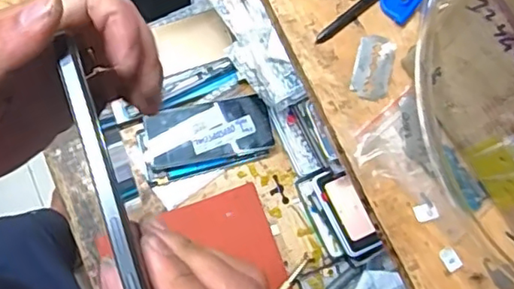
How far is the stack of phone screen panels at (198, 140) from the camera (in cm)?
74.6
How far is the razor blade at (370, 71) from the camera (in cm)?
35.7
